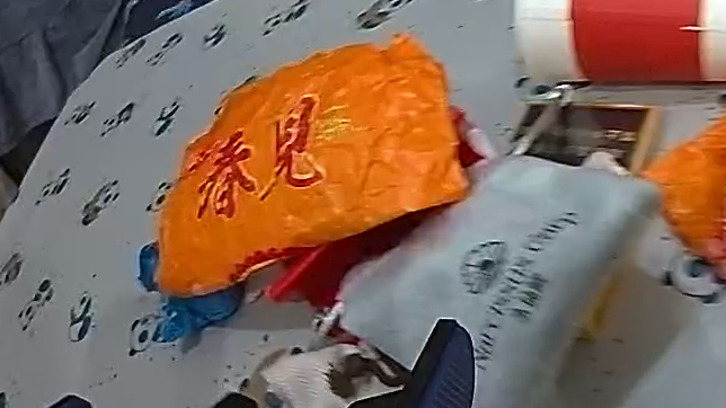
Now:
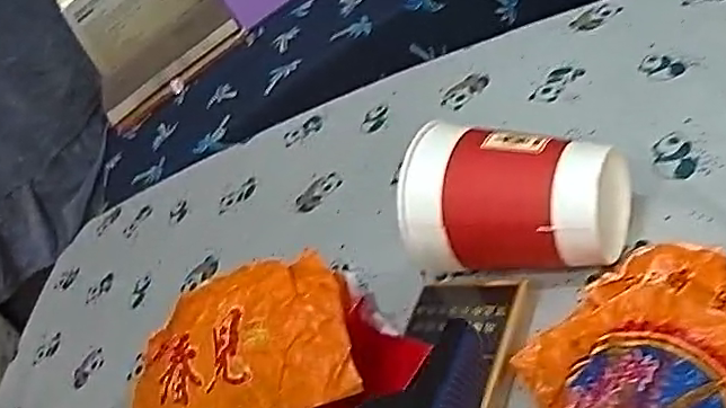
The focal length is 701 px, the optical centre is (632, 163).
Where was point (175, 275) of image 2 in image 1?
[210, 97]
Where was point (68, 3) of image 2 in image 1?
out of view
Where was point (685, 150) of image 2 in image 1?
out of view
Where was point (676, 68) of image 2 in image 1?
out of view
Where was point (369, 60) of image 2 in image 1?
out of view
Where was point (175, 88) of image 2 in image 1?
out of view
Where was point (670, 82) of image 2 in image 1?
out of view
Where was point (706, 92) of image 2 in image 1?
out of view
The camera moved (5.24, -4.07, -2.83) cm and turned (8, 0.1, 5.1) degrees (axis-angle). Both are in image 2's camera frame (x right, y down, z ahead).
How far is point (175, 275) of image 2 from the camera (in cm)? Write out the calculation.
In image 1: (210, 97)
Lens distortion: too large to triangulate
Estimated depth ≈ 40.1 cm
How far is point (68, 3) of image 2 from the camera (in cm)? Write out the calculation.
In image 1: out of view, so can't triangulate
Estimated depth ≈ 69.6 cm
